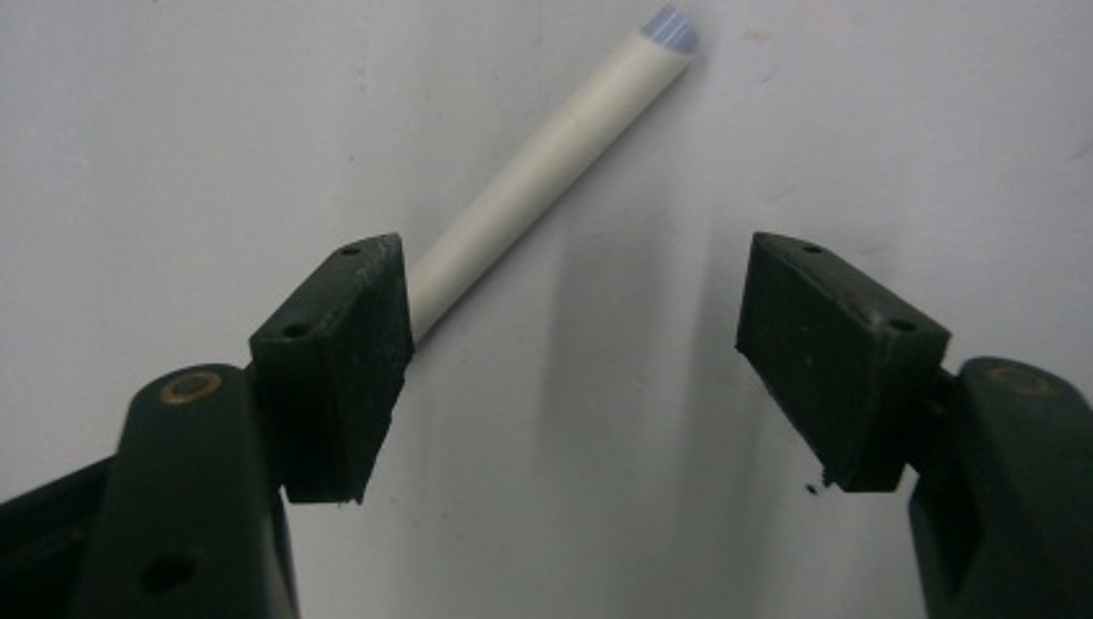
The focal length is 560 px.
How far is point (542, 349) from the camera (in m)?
0.13
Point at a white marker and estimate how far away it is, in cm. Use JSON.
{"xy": [650, 58], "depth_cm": 10.6}
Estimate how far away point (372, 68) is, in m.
0.13
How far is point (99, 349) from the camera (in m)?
0.17
